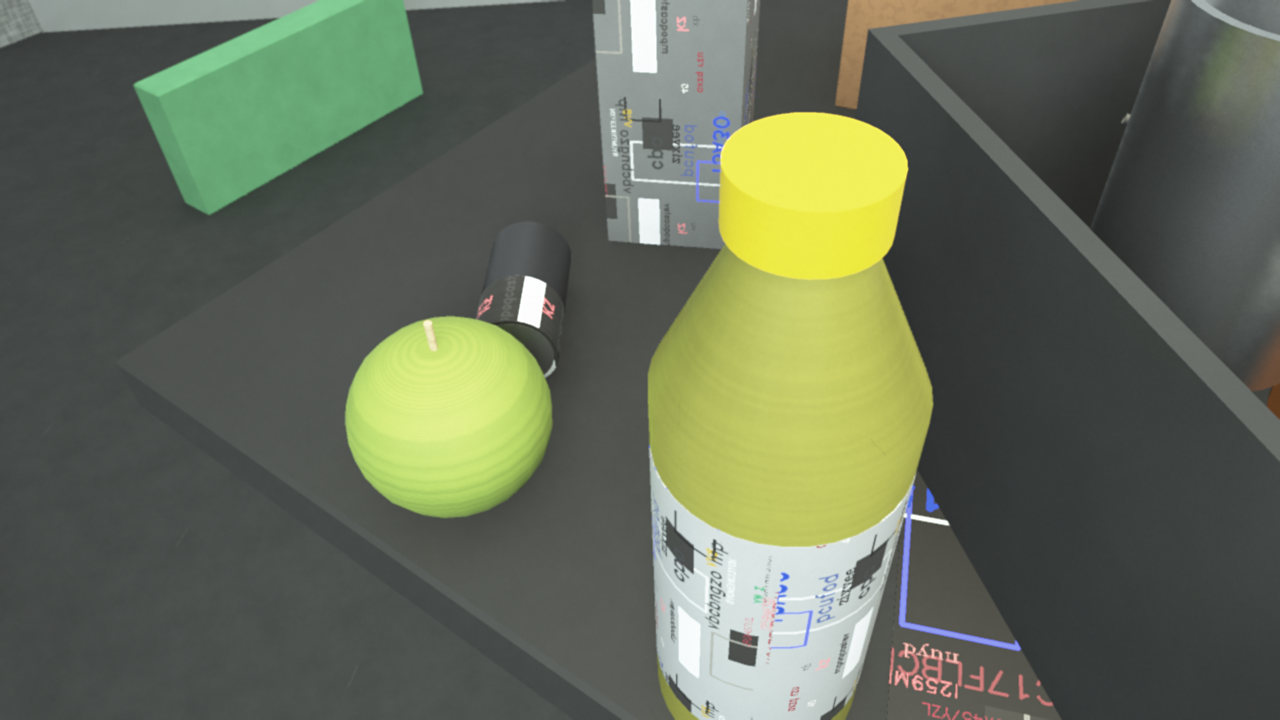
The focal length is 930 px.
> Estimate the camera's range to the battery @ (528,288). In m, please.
0.345 metres.
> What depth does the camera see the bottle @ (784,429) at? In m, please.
0.163 metres.
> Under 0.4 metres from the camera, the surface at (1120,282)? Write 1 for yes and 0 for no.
1
